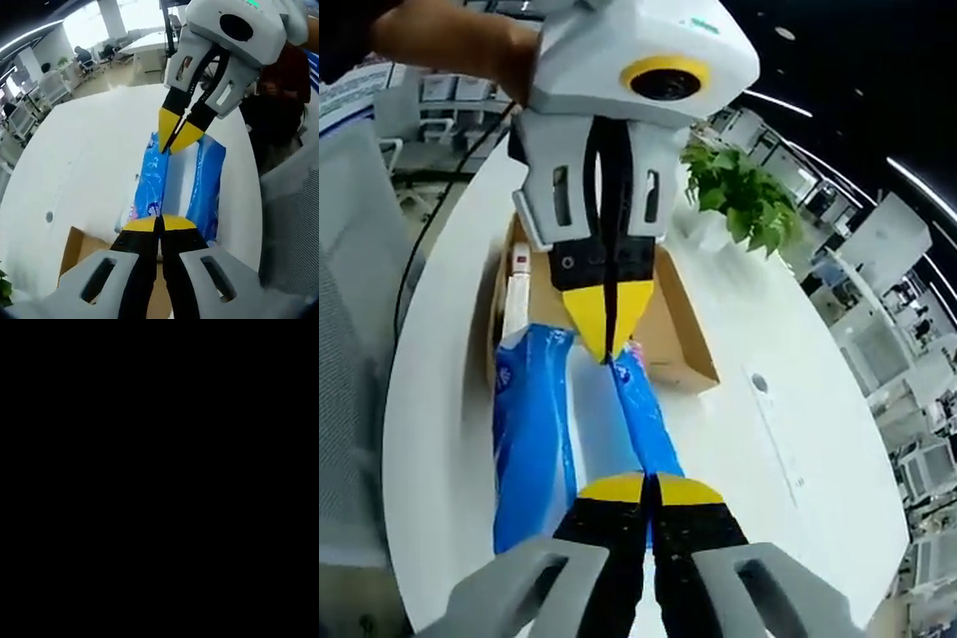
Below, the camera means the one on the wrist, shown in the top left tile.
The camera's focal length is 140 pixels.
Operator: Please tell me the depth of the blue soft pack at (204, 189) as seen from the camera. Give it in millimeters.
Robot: 128 mm.
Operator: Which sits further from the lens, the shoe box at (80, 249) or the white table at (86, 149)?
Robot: The white table.
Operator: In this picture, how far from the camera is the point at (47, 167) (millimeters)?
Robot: 454 mm.
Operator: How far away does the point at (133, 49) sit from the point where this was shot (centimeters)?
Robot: 151.1 cm.
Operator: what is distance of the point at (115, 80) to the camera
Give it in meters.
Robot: 2.482 m.
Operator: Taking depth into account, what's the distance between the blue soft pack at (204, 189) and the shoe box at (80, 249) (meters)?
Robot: 0.333 m.
